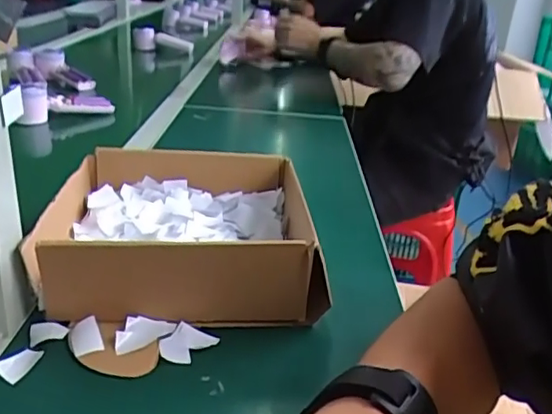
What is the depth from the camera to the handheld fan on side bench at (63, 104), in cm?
92.6
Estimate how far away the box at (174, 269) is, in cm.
52.1
